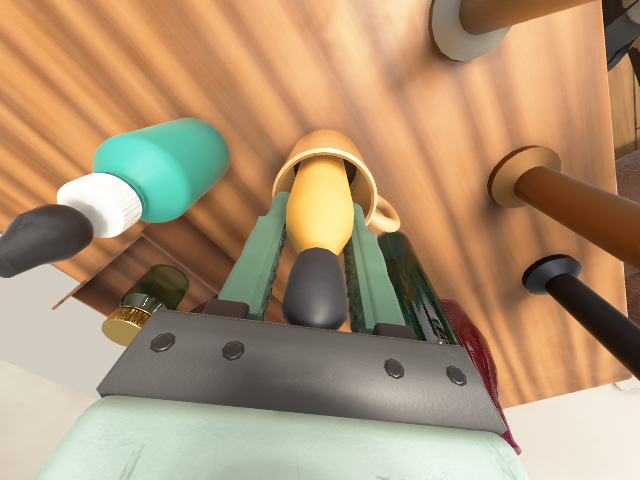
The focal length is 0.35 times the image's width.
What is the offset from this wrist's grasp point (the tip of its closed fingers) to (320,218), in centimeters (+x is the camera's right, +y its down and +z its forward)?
(0.2, 1.2, -6.5)

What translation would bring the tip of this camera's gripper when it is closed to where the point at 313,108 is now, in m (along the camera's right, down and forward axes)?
(-0.004, -0.093, 0.047)

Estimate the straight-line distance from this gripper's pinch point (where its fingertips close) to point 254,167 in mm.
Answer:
111

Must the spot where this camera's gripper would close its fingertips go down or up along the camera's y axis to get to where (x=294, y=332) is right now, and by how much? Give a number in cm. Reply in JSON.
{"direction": "down", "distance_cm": 4.4}

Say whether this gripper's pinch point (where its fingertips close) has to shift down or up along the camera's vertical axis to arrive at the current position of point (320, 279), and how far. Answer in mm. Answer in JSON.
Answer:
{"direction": "down", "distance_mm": 33}

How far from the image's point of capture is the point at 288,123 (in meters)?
0.22

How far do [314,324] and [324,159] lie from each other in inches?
4.60

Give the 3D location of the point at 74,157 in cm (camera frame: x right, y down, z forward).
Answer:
(-24.1, -8.1, 24.2)

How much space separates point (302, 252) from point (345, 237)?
0.03 metres

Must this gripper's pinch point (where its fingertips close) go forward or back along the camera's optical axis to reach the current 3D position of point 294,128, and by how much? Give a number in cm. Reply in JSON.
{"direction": "forward", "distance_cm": 5.6}

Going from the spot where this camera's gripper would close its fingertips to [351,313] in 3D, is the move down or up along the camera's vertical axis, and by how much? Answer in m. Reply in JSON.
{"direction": "down", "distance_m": 0.051}

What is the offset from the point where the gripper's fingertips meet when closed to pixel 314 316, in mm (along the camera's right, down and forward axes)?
(0, 42, -101)

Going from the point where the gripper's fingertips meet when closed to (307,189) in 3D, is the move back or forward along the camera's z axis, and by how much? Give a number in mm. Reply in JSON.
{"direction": "back", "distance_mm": 51}

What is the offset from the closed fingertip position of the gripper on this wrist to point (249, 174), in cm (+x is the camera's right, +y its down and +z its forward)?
(-6.9, -4.5, 8.0)

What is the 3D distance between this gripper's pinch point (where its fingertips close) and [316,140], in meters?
0.05

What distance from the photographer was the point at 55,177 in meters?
0.25

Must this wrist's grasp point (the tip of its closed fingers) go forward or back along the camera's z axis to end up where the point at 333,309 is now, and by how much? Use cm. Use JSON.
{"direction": "back", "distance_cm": 9.9}

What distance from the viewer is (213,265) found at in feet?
0.90

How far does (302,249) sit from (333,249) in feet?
0.04

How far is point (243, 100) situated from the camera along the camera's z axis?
212 millimetres
